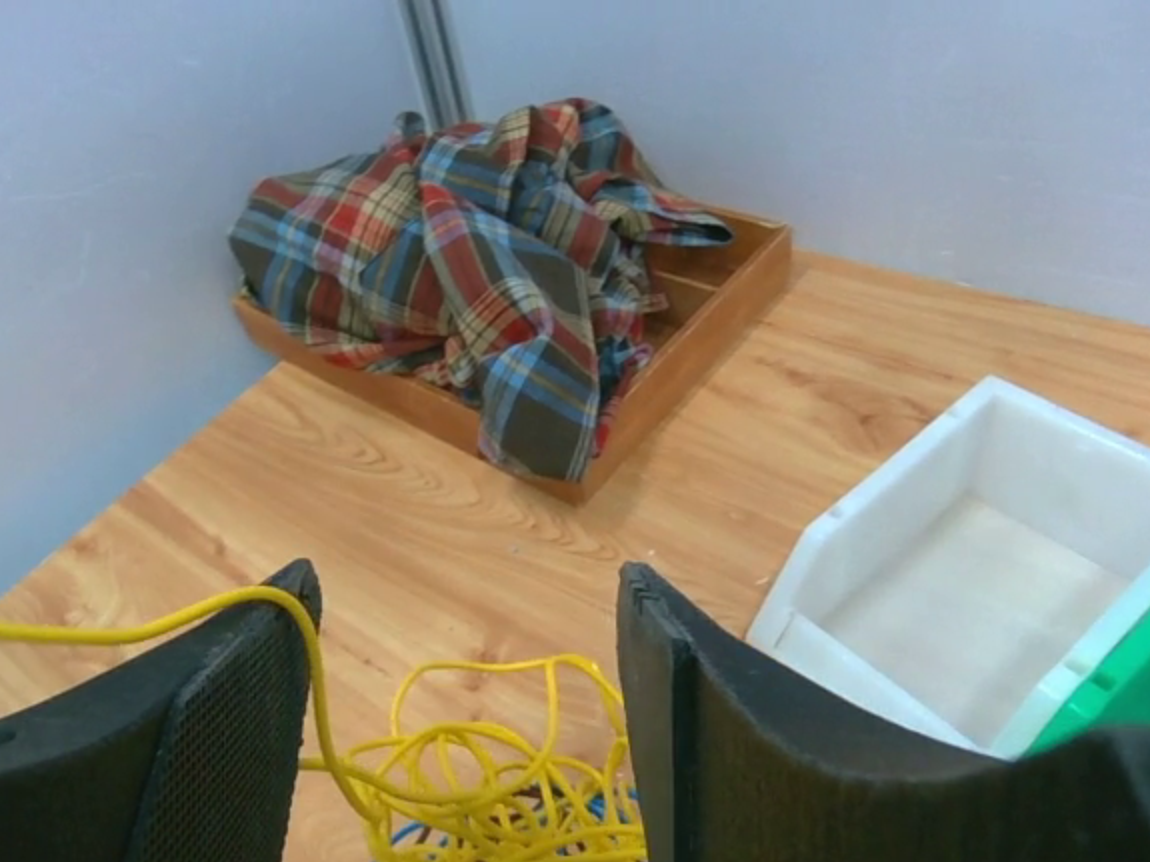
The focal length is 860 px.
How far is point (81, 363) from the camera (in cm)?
61.2
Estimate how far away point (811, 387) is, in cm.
56.5
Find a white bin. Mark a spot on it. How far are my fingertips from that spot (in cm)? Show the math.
Where the fingertips would meet: pixel (469, 588), depth ~ 14.9 cm
White bin: pixel (975, 575), depth ~ 44.9 cm
Forward = object depth - fingertip depth = 44.9 - 14.9 = 30.0 cm
Right of the fingertips ~ 25.3 cm
Down from the fingertips ~ 3.3 cm
Distance = sqrt(forward**2 + right**2 + down**2) = sqrt(30.0**2 + 25.3**2 + 3.3**2) = 39.4 cm
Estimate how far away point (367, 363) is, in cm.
56.1
